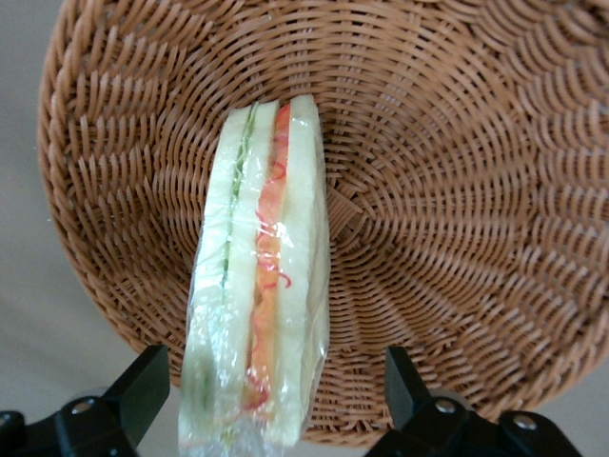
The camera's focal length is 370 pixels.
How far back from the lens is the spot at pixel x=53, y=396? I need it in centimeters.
35.4 cm
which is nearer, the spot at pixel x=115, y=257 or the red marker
not in the image
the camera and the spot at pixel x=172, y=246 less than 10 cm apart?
no
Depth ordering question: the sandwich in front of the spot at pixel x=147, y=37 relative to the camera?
yes
